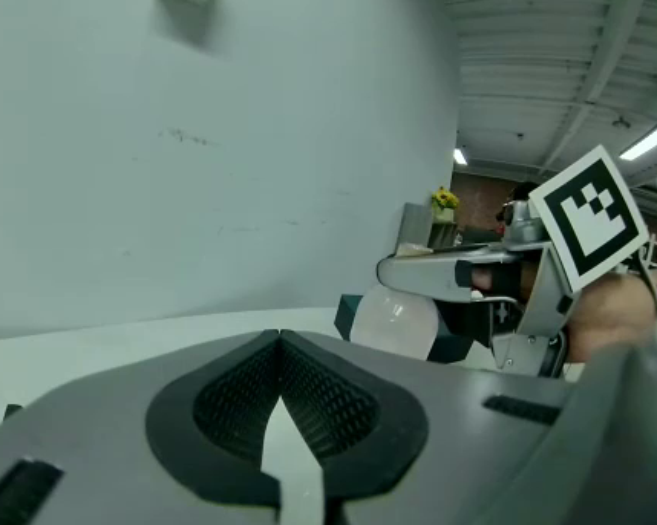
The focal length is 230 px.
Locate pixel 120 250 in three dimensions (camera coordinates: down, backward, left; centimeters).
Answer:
(-0.4, -25.2, 29.7)

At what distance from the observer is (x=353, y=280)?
850mm

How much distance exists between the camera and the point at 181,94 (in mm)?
234

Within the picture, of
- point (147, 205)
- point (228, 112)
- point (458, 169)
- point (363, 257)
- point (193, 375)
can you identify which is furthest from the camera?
point (458, 169)

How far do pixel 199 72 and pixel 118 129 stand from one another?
15.5cm

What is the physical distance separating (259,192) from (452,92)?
1757mm

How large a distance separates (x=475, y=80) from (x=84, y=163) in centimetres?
322.6

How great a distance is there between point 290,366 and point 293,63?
517 mm

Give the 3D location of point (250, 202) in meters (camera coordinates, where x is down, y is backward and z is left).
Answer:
(-0.110, -0.405, 0.145)

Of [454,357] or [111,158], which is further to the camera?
[454,357]

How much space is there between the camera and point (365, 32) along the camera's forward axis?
19.25 inches

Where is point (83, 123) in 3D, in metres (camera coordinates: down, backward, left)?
(-0.163, -0.151, 0.300)

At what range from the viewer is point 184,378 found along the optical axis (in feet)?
0.206

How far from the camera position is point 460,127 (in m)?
3.244

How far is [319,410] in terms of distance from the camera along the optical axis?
0.083 m

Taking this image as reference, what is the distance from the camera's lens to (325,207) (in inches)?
23.13

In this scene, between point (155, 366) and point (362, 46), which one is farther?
point (362, 46)

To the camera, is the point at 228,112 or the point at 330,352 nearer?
the point at 330,352

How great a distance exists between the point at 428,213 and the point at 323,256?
59.6 cm

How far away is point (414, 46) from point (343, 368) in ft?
4.028

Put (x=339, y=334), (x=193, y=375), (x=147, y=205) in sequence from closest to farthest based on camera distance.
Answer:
(x=193, y=375) < (x=147, y=205) < (x=339, y=334)

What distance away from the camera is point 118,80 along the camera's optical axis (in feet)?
0.525

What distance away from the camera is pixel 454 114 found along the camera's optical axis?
4.794ft
